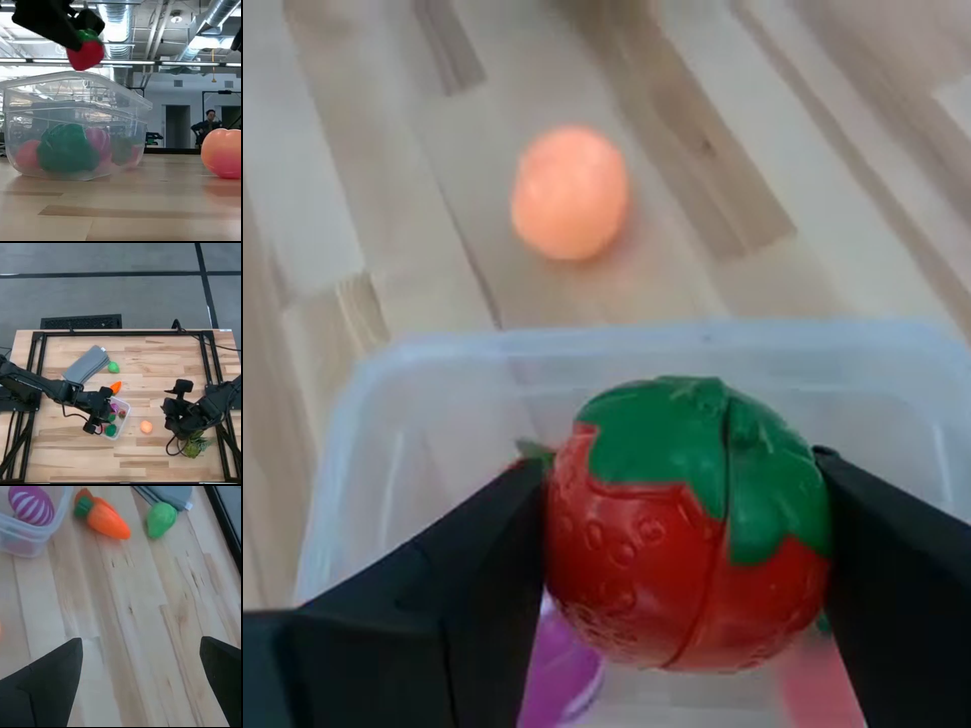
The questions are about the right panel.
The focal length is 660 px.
depth reading for the strawberry at (689, 520): 7.9 centimetres
distance from camera to the point at (826, 233): 27.5 centimetres
the tupperware at (444, 405) camera range: 20.1 centimetres
nearer the camera, the point at (468, 253) or the point at (387, 53): The point at (468, 253)
depth at the point at (846, 435): 24.1 centimetres
